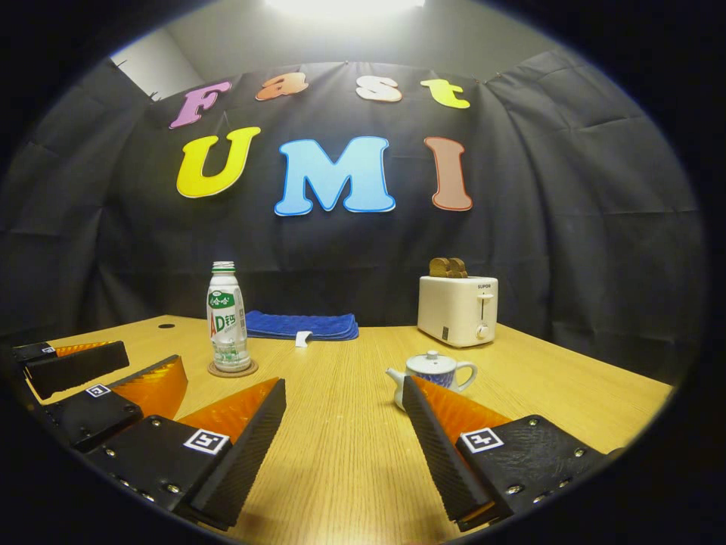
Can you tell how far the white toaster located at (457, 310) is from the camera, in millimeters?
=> About 471 millimeters
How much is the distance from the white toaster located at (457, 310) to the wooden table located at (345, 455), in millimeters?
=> About 388 millimeters
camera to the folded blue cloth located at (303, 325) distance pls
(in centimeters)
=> About 59.3 centimeters
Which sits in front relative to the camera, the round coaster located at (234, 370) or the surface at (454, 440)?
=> The surface at (454, 440)
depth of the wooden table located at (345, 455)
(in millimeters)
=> About 160 millimeters
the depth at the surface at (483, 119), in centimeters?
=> About 71.0 centimeters
